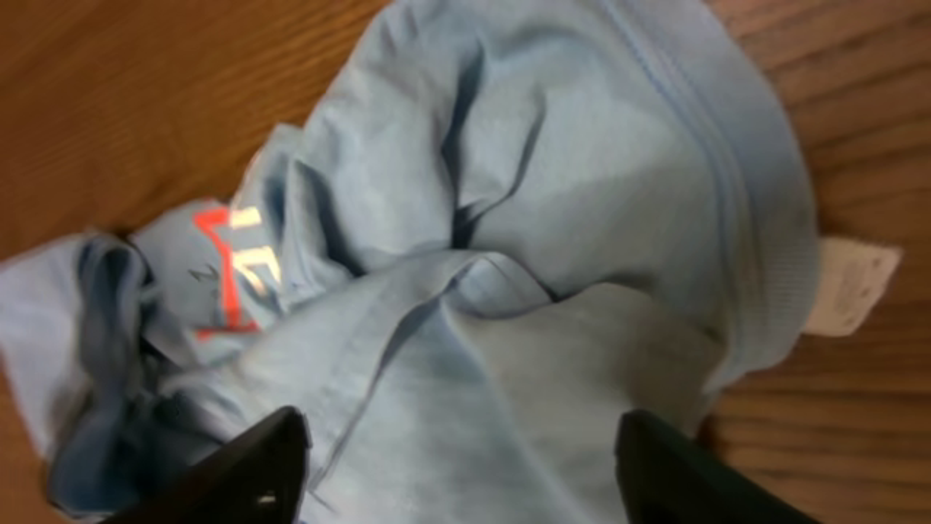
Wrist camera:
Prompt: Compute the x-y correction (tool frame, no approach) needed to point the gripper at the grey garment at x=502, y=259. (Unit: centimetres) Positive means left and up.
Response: -1.3, 0.6

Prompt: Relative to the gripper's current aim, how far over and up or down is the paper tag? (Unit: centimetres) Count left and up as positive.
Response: -11.0, 1.7

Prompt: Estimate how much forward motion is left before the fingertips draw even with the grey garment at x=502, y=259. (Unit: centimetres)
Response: 7.2

